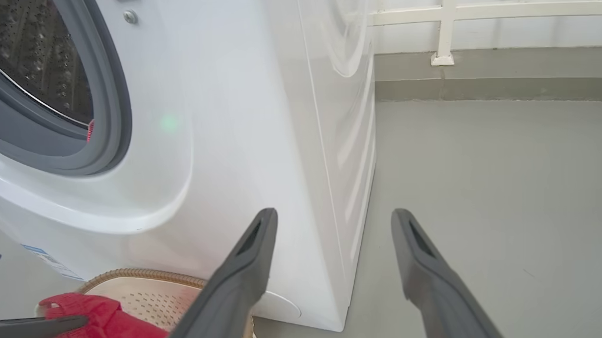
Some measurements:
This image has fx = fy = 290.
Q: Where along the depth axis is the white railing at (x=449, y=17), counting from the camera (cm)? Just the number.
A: 81.4
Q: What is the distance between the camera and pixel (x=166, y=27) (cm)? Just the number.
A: 16.0
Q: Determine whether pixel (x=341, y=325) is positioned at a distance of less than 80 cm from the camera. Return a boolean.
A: True
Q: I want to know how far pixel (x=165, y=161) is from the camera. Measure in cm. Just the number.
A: 26.9
